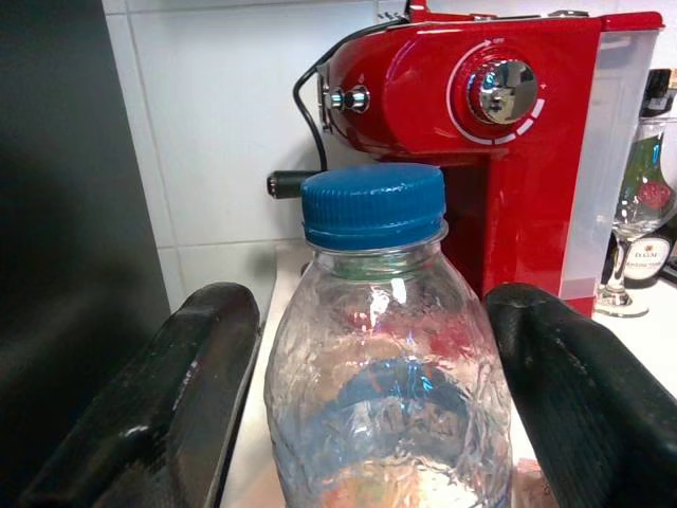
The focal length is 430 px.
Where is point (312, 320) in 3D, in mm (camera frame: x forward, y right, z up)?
(102, -7, -16)

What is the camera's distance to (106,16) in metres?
0.494

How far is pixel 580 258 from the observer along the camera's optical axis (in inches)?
15.12

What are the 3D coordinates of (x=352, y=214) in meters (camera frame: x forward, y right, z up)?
(0.082, 0.002, 0.007)

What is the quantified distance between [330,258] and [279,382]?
0.036 metres

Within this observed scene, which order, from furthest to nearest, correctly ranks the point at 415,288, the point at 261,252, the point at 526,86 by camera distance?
the point at 261,252 → the point at 526,86 → the point at 415,288

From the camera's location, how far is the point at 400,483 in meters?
0.099

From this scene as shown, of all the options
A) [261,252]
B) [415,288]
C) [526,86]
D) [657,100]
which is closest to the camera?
[415,288]

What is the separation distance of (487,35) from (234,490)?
0.357 meters

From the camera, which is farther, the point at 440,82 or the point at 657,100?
the point at 657,100

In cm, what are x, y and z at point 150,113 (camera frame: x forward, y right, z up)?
(53.7, -23.6, 17.3)

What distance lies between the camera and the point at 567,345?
0.232ft

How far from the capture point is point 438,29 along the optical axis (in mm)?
310

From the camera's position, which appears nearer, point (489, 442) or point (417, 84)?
point (489, 442)

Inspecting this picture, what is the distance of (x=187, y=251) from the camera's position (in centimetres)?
61.0

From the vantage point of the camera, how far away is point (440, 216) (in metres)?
0.091

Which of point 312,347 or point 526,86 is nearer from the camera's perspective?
point 312,347

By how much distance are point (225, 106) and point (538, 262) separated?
1.322 feet

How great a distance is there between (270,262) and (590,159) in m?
0.418

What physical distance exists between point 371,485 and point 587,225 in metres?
0.351

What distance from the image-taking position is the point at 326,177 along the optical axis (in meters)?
0.101

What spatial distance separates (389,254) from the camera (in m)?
0.087

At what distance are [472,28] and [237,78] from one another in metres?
0.315
